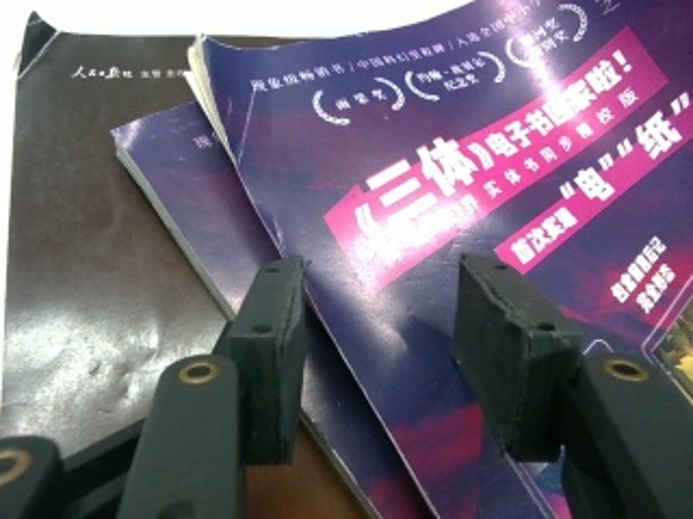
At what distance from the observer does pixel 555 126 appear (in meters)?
0.155

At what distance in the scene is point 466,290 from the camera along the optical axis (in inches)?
3.56

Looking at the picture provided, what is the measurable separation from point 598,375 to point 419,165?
0.252ft

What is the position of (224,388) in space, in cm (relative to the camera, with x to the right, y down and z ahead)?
(-1.7, 1.7, 6.3)

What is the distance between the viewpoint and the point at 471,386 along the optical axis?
9.0 centimetres

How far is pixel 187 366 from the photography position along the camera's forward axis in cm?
6.8

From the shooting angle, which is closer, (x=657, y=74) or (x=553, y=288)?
(x=553, y=288)

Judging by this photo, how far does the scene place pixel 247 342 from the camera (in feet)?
0.226

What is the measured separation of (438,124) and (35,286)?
0.116m

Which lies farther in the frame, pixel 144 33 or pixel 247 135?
pixel 144 33

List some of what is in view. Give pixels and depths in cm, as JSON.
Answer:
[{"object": "cover", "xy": [449, 193], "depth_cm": 12.4}]

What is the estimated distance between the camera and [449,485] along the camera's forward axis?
85 millimetres

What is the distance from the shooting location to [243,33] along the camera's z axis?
6.88 inches

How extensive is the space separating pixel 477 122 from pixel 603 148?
0.149 ft

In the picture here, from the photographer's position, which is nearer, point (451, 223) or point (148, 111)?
point (451, 223)

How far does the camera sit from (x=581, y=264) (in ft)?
0.401

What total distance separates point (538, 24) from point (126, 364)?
0.180 meters

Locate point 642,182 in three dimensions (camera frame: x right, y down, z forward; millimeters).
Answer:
(95, -25, 150)
